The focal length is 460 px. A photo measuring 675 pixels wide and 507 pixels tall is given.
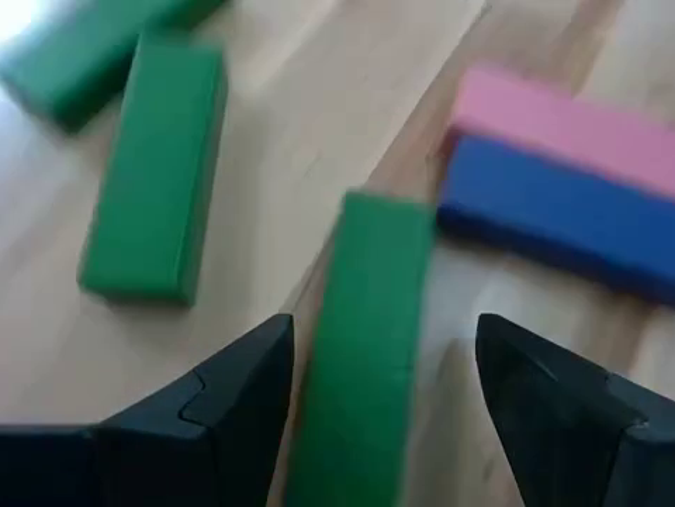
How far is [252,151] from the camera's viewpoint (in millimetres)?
135

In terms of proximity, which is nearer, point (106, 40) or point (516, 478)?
point (516, 478)

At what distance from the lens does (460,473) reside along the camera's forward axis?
0.107 meters

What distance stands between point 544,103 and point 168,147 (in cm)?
10.5

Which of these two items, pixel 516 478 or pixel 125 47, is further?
pixel 125 47

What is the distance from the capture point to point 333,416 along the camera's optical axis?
9.7 cm

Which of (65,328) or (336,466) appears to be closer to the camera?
(336,466)

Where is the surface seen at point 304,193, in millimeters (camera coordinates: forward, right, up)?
(131, -9, 17)

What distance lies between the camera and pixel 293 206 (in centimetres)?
12.9

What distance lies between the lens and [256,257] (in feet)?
0.405

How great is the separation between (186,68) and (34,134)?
5.0cm

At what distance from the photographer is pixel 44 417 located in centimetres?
10.7

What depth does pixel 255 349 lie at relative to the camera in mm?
84

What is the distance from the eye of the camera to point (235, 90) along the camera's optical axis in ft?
0.467

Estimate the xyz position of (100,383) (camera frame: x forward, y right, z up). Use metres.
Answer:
(0.110, -0.057, -0.031)

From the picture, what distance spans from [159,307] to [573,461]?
3.82 inches

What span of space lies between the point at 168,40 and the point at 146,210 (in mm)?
53
